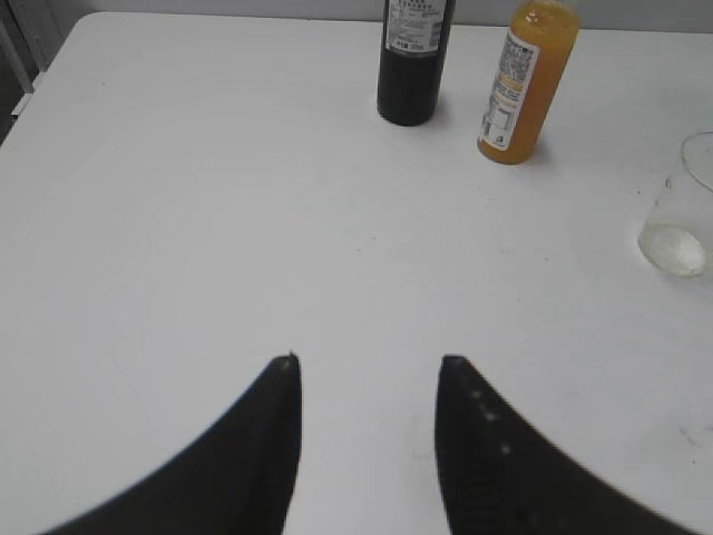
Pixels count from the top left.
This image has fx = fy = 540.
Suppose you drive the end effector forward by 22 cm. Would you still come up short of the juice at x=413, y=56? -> yes
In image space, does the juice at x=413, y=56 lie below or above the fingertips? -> above
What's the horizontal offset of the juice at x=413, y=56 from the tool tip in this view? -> right by 4.3 cm
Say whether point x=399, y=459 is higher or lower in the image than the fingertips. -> lower
